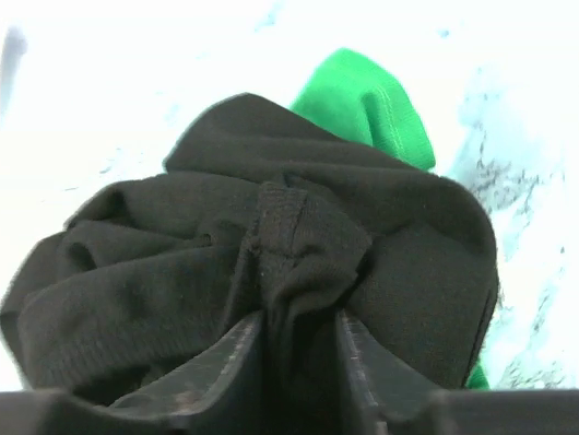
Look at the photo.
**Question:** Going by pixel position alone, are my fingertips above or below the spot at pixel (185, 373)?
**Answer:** above

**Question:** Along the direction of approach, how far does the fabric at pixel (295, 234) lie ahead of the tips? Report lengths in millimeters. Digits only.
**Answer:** 6

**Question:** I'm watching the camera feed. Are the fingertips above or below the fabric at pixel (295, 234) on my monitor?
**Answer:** below

